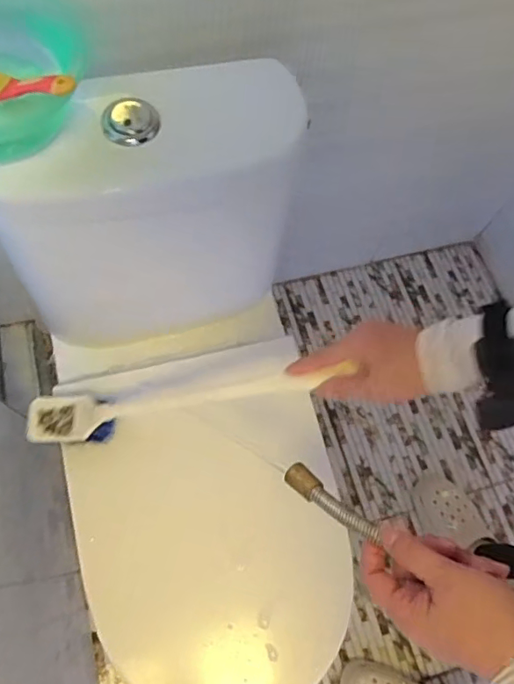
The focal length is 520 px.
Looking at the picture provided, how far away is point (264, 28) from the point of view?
2.076 ft

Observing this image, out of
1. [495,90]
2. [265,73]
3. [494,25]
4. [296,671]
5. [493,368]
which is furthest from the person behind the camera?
[495,90]

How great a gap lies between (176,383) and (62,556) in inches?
19.62

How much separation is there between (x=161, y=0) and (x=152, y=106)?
0.452 ft

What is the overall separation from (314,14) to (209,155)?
25.6 cm

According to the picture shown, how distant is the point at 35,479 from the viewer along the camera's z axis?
101.0cm

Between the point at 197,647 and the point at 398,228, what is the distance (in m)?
0.976

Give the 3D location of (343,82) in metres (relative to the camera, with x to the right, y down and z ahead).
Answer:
(0.122, -0.371, 0.754)

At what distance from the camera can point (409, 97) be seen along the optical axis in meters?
0.837

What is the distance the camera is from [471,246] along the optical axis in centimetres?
135.6

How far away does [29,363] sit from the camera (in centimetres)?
108.5

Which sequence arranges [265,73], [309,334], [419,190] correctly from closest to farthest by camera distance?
[265,73], [419,190], [309,334]

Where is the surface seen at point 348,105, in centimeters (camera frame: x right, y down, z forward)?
(13.8, -36.0, 80.5)

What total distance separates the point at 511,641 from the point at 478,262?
1.186 m

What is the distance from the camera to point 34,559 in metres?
0.948

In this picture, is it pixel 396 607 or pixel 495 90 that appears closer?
pixel 396 607

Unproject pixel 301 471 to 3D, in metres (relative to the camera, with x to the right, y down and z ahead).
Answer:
(0.037, 0.107, 0.437)

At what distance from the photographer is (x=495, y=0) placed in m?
0.702

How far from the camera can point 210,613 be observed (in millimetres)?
650

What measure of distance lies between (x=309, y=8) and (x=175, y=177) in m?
0.291

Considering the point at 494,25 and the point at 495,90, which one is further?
the point at 495,90

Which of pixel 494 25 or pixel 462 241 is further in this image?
pixel 462 241

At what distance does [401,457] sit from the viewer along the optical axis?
116.3 cm
